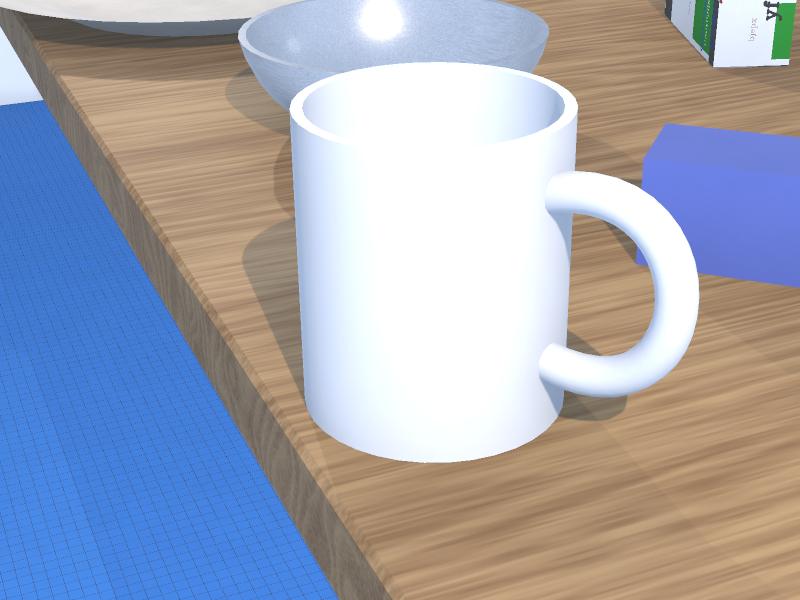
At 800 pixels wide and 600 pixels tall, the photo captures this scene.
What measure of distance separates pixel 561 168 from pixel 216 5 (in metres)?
0.45

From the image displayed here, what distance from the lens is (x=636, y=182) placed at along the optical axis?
48.5cm

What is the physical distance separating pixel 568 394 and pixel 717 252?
0.294 feet

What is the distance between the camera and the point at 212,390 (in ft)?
7.11

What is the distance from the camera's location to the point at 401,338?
0.31 metres

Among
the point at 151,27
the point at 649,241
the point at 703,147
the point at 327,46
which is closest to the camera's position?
the point at 649,241

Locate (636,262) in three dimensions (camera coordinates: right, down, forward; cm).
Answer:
(7.5, -1.2, 42.2)

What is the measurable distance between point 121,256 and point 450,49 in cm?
214.7

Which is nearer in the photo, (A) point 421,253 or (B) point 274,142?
(A) point 421,253

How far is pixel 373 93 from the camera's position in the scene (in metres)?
0.34

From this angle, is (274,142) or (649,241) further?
(274,142)

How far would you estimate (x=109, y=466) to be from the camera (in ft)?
6.47

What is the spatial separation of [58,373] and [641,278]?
6.328 feet

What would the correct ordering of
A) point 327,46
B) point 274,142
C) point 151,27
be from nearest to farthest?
point 274,142
point 327,46
point 151,27

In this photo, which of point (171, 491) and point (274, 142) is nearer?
point (274, 142)

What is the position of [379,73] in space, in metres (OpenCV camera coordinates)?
(-0.005, -0.059, 0.343)

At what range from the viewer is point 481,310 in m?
0.30

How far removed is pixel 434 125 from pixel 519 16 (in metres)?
0.22

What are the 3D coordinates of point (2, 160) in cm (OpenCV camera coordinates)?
(-94.4, -33.1, 314.2)

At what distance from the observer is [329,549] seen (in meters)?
0.32

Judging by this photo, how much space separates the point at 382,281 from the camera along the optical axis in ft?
0.99

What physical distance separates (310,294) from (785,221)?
159mm

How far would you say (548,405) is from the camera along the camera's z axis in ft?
1.09
